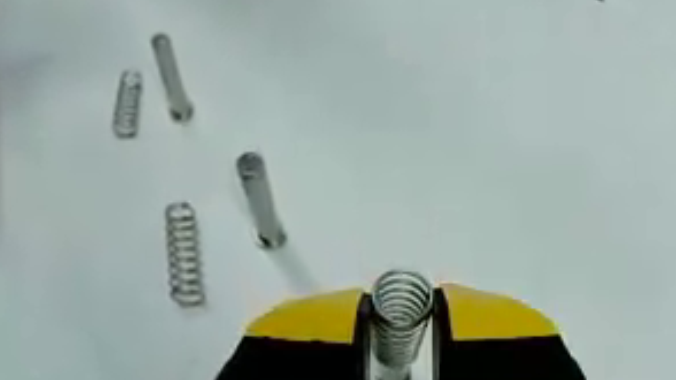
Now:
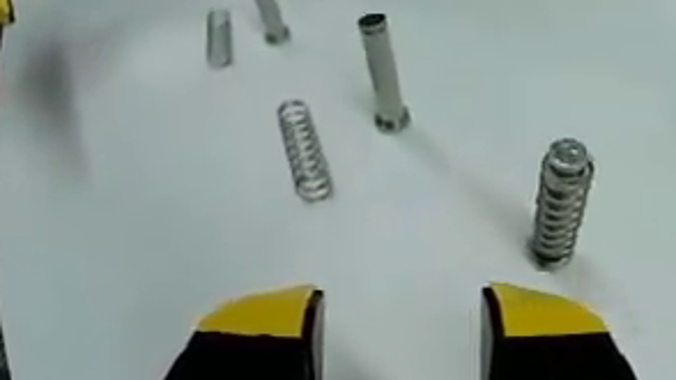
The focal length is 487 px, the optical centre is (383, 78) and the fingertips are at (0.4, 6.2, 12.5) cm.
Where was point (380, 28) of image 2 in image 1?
[259, 173]
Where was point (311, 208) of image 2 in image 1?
[187, 312]
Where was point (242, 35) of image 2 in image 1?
[150, 103]
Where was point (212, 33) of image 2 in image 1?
[122, 95]
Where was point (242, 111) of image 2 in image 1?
[138, 195]
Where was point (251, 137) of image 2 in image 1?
[146, 223]
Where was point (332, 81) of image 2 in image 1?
[224, 175]
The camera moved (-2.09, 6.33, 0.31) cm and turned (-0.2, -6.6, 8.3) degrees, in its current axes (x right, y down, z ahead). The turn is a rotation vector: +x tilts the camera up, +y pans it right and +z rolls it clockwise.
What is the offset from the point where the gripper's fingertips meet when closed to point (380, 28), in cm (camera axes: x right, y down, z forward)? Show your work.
Same point in image 1: (259, 173)
Lens distortion: small
Without the rotation = (259, 173) rotated by (0.2, 6.6, -8.3) degrees = (332, 182)
Disparity in y = 182 - 28 = 154 px
Pixels from centre = 182 - 78 = 104 px
Depth = (focal length * move down - pixels from centre * move ahead) / disparity = (487 * 6.33 - 104 * 0.31) / 154 = (3082.71 - 32.24) / 154 = 3050.47 / 154 = 19.8 cm
Right of the camera = (x - centre x) * depth / focal length = (380 - 383) * 19.8 / 487 = -0.1 cm
Down from the camera = (y - centre y) * depth / focal length = (28 - 78) * 19.8 / 487 = -2.0 cm
From the fingertips = (right, down, depth) - fingertips = (-0.1, -2.0, 19.8) - (0.4, 6.2, 12.5) = (-0.5, -8.2, 7.3) cm
Between the fingers? no
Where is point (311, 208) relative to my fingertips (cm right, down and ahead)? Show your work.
Same point in image 1: (187, 312)
Lens distortion: too large to triangulate
Estimated depth ~ 19.9 cm
Right of the camera ~ -3.0 cm
Down from the camera ~ 5.5 cm
From the fingertips = (right, down, depth) - fingertips = (-3.0, 5.5, 19.9) - (0.4, 6.2, 12.5) = (-3.4, -0.7, 7.4) cm
Between the fingers? no
